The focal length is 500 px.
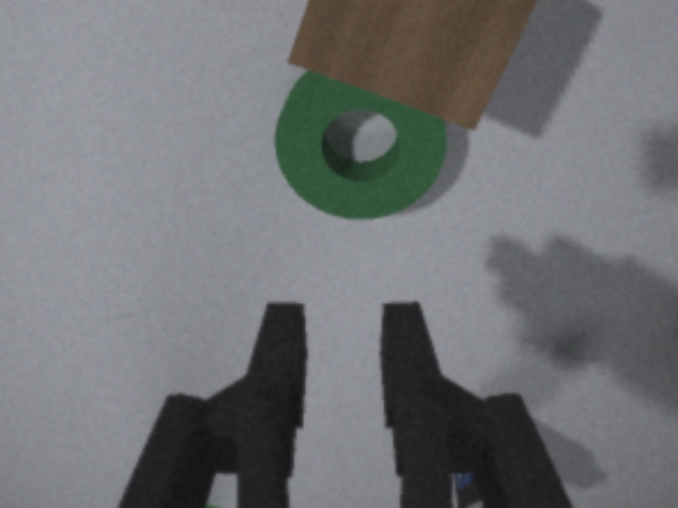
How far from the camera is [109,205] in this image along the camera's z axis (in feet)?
0.803

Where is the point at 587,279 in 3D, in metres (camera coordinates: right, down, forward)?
(0.139, 0.017, 0.260)

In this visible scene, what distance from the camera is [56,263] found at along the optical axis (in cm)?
27.2

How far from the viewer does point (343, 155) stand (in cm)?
22.2

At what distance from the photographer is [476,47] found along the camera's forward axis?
133mm

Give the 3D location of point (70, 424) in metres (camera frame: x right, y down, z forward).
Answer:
(-0.233, 0.154, 0.382)

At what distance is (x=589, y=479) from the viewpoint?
0.406 m

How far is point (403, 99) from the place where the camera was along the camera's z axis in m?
0.144

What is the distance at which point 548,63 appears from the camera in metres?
0.191

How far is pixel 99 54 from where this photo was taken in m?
0.197

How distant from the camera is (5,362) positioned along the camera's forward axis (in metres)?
0.340

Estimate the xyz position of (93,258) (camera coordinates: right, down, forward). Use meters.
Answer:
(-0.141, 0.006, 0.267)
